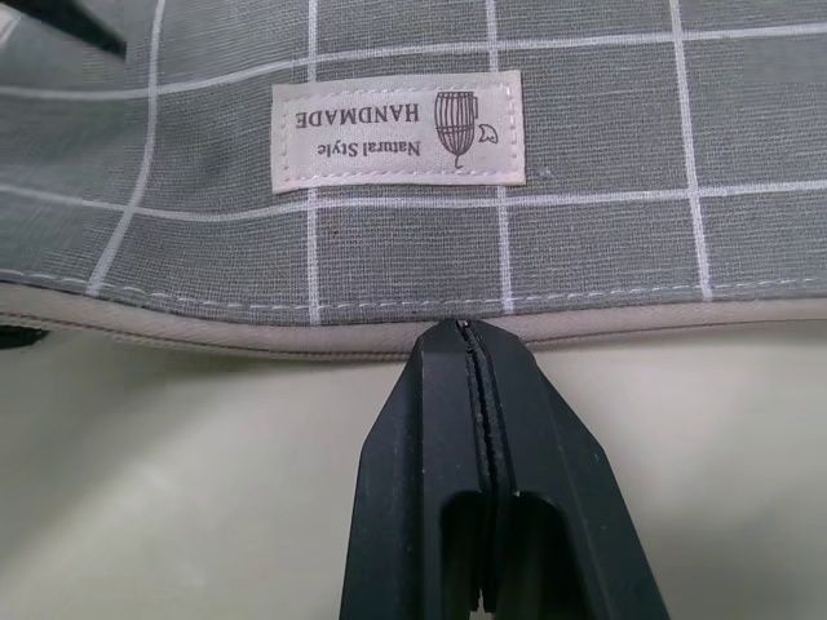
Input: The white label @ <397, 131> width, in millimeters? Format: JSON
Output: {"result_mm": 22}
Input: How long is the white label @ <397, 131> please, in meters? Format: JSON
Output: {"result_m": 0.052}
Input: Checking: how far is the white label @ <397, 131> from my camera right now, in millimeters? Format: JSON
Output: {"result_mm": 102}
